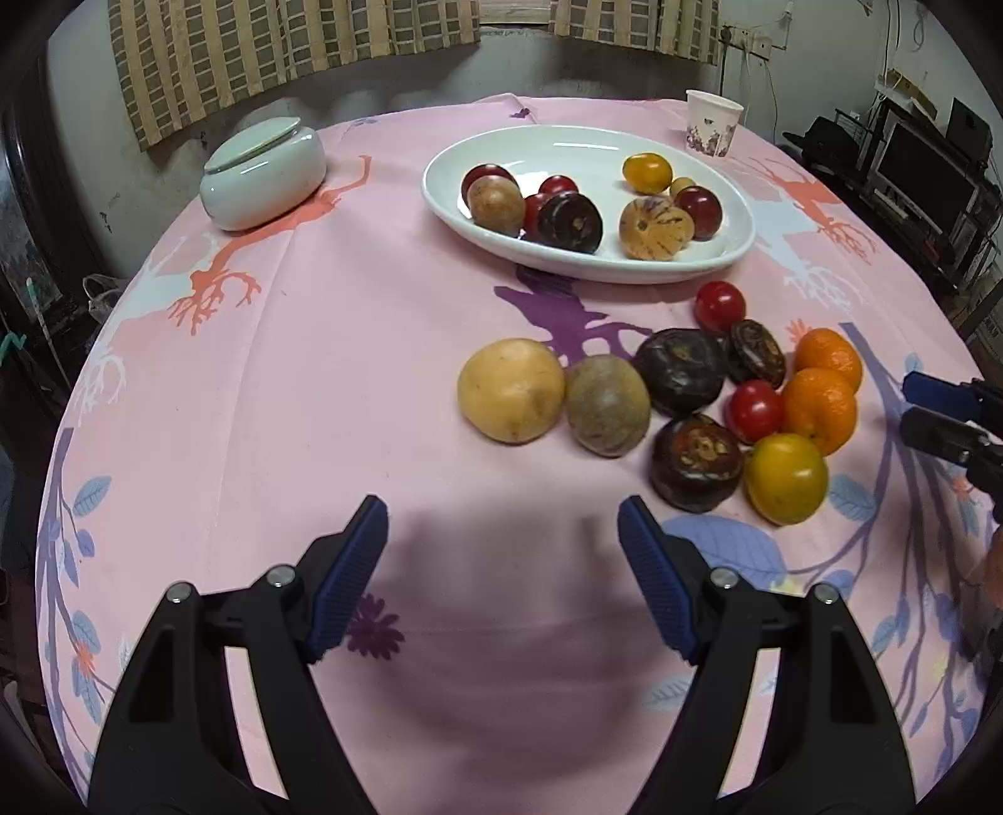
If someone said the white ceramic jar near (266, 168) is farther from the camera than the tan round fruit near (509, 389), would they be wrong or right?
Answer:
Right.
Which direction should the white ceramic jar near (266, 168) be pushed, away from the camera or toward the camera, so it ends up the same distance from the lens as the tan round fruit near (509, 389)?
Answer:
Toward the camera.
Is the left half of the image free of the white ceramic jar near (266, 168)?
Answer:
No.
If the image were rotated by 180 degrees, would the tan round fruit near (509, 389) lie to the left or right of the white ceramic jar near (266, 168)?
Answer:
Left.
